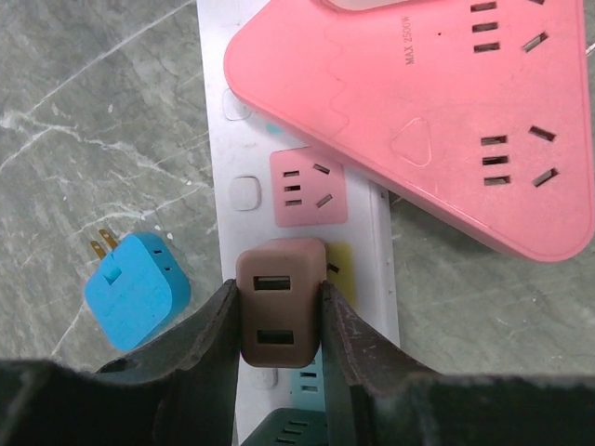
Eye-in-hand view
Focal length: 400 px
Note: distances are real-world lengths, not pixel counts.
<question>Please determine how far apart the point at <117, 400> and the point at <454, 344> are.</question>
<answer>17.8 centimeters</answer>
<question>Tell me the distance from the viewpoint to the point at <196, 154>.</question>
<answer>23.5 centimeters</answer>
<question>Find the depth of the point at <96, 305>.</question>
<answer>25.7 centimeters</answer>
